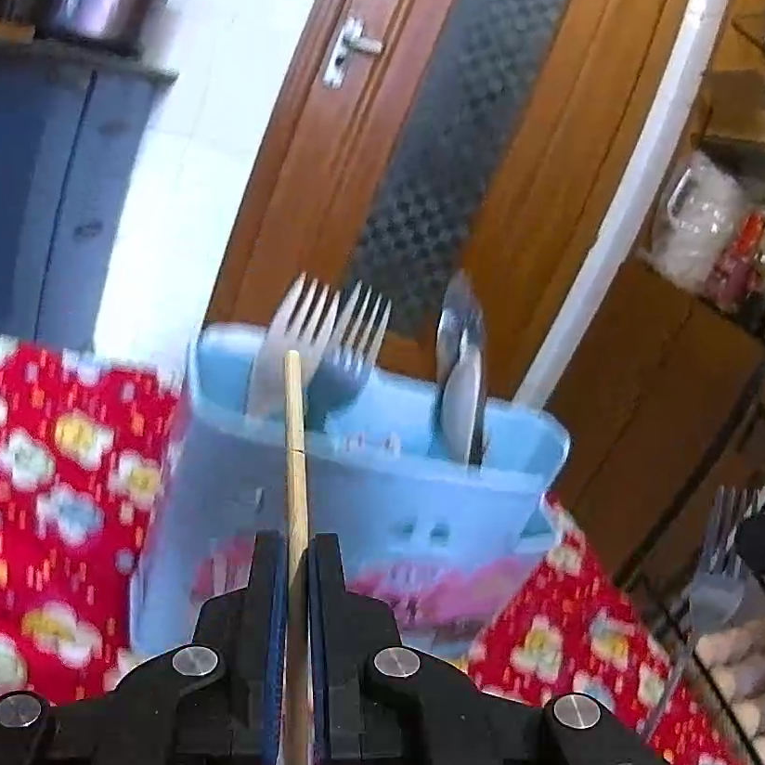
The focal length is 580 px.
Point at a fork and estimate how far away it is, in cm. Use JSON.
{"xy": [305, 318], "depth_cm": 23.7}
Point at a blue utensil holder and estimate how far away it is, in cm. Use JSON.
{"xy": [440, 536], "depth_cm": 22.2}
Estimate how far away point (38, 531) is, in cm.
28.0
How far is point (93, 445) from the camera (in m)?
0.357
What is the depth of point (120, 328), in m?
1.530
